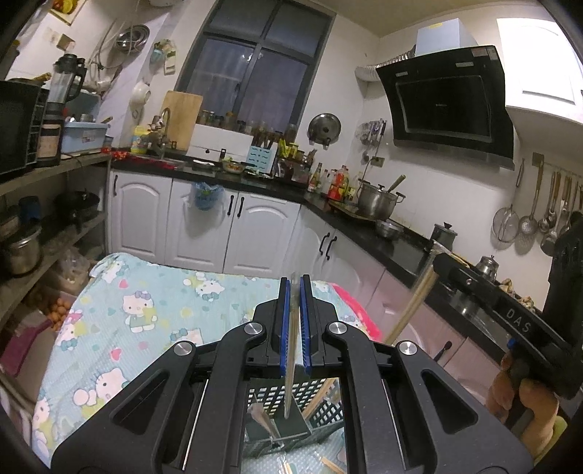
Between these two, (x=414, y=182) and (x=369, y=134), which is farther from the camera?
(x=369, y=134)

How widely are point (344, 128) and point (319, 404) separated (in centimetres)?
208.3

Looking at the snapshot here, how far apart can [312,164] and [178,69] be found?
1.426m

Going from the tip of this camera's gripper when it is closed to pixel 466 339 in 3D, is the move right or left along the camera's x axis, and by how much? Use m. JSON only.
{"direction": "right", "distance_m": 0.453}

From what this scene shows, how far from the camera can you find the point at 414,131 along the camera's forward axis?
1.167 metres

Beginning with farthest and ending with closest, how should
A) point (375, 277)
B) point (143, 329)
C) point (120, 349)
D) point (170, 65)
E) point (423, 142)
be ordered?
point (170, 65)
point (423, 142)
point (375, 277)
point (143, 329)
point (120, 349)

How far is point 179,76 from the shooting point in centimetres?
134.2

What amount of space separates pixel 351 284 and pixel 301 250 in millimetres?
529

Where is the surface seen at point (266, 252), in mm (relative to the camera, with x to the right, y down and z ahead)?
(-167, 138, 1515)

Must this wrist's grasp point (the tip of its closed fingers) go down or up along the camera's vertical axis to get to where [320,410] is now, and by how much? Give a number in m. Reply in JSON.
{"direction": "down", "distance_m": 0.227}

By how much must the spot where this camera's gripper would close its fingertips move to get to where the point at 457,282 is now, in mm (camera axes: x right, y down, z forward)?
(130, 4, 6)

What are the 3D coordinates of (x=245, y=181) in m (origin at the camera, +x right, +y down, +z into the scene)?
(-0.290, -0.316, 1.370)

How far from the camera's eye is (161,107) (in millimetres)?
1372

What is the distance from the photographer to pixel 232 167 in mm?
1555

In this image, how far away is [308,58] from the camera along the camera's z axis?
1667mm

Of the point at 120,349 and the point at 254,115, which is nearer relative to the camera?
the point at 120,349

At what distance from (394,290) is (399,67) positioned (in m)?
1.242

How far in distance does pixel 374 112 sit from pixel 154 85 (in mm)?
1900

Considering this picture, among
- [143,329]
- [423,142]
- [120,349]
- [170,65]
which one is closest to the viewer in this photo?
[120,349]

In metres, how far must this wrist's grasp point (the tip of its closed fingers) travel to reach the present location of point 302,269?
1.206

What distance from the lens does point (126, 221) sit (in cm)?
112.5

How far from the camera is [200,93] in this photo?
5.112 feet

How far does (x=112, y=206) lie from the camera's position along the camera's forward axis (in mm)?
1053

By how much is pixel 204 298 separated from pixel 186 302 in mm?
52

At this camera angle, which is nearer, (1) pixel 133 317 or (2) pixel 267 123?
(1) pixel 133 317

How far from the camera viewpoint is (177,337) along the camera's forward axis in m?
0.373

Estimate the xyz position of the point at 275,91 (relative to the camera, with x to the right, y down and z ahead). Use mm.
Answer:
(-140, -1258, 1726)
